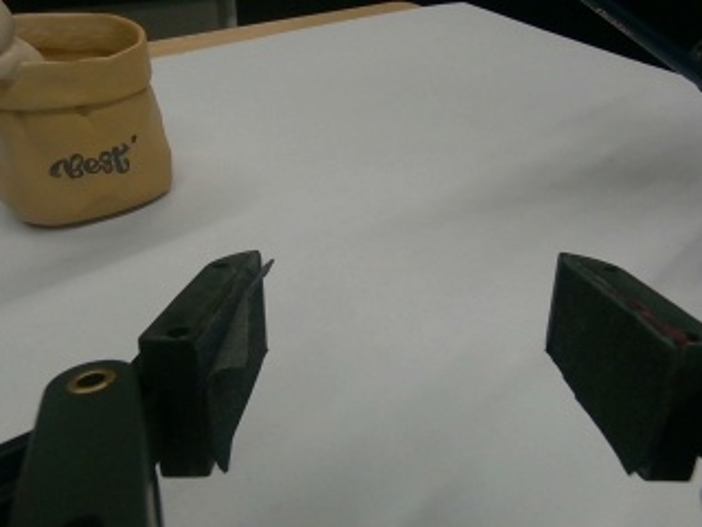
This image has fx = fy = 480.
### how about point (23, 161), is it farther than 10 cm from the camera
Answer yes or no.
yes

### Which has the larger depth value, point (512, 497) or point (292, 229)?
point (292, 229)

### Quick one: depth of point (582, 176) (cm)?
approximately 31.3 cm

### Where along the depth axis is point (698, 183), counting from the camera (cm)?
approximately 31.8 cm

